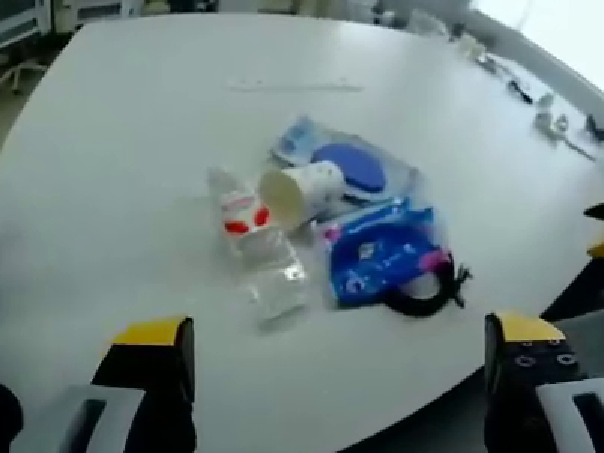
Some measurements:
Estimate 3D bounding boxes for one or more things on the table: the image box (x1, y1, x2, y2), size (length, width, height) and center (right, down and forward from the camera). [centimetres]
1. clear plastic bag: [207, 167, 311, 324]; [17.9, 5.0, 5.6]; [-5.8, 0.6, 31.8] cm
2. blue plastic package: [320, 199, 448, 306]; [11.8, 9.0, 5.5]; [8.5, 2.7, 33.3] cm

